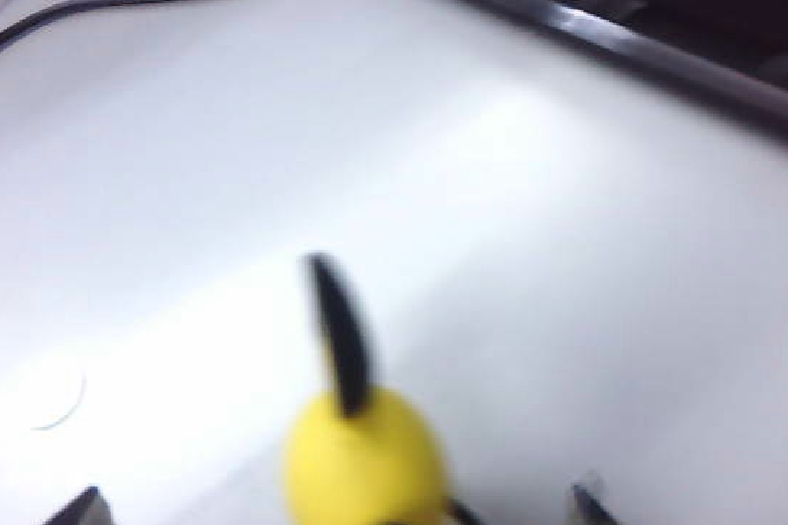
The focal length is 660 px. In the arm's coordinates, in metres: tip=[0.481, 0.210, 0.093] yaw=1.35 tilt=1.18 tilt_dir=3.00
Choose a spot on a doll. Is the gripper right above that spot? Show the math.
Doll: at (362, 475)
Where the gripper would land: (359, 520)
Error right in the image ~ 0.000 m
Error up in the image ~ 0.007 m
Image right, in the arm's axes = (cos(yaw), sin(yaw)) = (cos(1.35), sin(1.35)) = (0.219, 0.976)
Image up, in the arm's axes = (-sin(yaw), cos(yaw)) = (-0.976, 0.219)
Move = error right * image right + error up * image up = 0.000 * (0.219, 0.976) + 0.007 * (-0.976, 0.219) = (-0.007, 0.002) m
Goal = tip + move = (0.481, 0.210) + (-0.007, 0.002) = (0.474, 0.212) m
Distance to move = sqrt((-0.007)**2 + 0.002**2) = 0.007 m
Lined up (within 0.02 m)? 0.007 < 0.02, so yes
